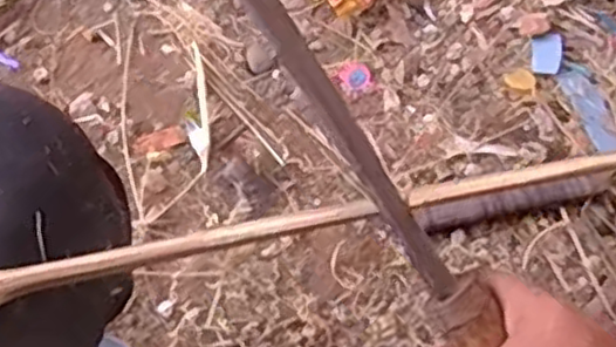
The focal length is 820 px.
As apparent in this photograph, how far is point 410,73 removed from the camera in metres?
0.982

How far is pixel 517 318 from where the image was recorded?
393mm

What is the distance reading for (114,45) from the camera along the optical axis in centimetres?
94.2

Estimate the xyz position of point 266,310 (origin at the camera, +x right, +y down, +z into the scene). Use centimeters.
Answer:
(-4.2, 13.5, 82.8)

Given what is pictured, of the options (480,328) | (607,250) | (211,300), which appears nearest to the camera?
(480,328)

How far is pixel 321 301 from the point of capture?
0.840m

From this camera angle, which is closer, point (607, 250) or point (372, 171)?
point (372, 171)

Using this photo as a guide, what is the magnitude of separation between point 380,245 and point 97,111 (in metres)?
0.337

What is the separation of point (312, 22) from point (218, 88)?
0.149 m

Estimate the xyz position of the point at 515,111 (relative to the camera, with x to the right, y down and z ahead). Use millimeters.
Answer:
(241, -72, 957)

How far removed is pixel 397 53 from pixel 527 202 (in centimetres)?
23.8

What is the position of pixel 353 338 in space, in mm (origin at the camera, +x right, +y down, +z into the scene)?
(44, 162, 825)

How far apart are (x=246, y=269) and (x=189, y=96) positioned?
211mm

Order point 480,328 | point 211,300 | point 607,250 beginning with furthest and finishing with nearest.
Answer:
point 607,250 > point 211,300 > point 480,328

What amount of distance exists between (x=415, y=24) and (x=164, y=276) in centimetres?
43.8

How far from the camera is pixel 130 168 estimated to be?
0.866 m

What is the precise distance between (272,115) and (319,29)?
0.441 ft

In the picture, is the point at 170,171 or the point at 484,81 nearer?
the point at 170,171

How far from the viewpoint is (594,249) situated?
910 mm

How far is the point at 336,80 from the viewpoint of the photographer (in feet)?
3.169

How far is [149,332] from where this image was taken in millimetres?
804

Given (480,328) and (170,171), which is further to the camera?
(170,171)

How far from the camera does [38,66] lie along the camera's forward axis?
0.917 meters
